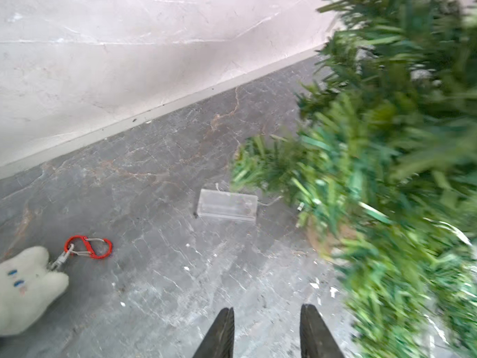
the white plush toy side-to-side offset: Left by 0.241 m.
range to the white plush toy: 0.213 m.
